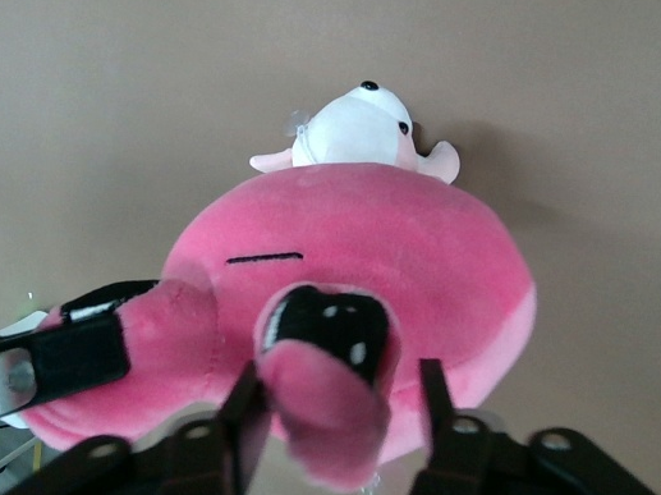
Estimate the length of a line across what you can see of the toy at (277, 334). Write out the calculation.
Real span ≈ 12.6 cm
Edges: (175, 244), (408, 450)
Span in the image = √((408 − 175)² + (450 − 244)²) = 311 px
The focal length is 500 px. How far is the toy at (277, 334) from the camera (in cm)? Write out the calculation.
Depth = focal length × real span ÷ span in the image = 500 × 12.6 ÷ 311 = 20.3 cm
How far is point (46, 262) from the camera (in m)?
0.895
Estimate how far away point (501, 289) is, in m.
0.202
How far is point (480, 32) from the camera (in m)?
0.481
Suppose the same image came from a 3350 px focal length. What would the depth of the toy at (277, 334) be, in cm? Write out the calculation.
Depth = focal length × real span ÷ span in the image = 3350 × 12.6 ÷ 311 = 135.7 cm
